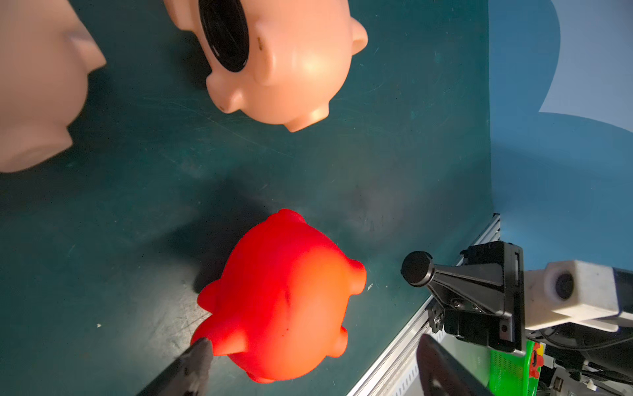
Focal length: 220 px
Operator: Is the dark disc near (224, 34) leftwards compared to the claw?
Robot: Yes
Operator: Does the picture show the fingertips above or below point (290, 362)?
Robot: Above
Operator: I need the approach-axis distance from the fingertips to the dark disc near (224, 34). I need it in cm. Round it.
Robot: ~10 centimeters
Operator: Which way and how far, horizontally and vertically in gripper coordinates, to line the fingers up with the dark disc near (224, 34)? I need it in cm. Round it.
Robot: Left by 5 centimeters, up by 11 centimeters
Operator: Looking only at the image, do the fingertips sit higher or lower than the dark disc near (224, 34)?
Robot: Lower
